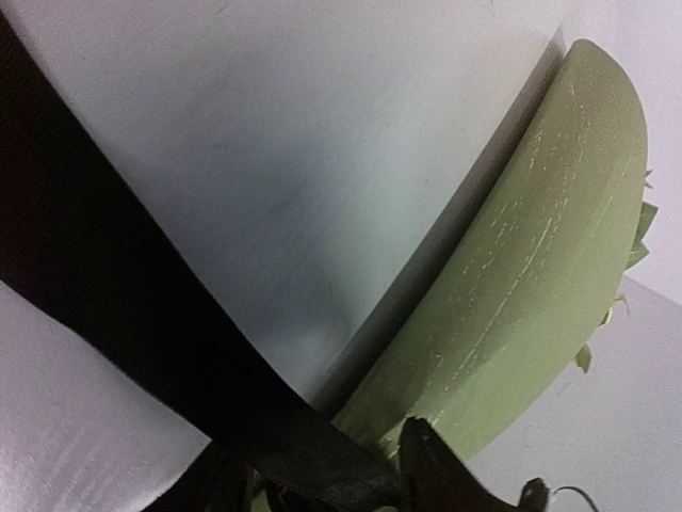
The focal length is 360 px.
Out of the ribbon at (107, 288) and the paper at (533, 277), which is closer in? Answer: The ribbon is closer.
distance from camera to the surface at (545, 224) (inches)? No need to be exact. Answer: Estimated at 4 in.
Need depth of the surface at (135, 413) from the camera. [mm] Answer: Maybe 67 mm.
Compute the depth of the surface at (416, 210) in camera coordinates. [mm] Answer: Somewhere near 111 mm.
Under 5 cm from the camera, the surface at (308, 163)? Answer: nope
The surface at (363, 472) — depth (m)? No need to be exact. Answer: Depth: 0.08 m.
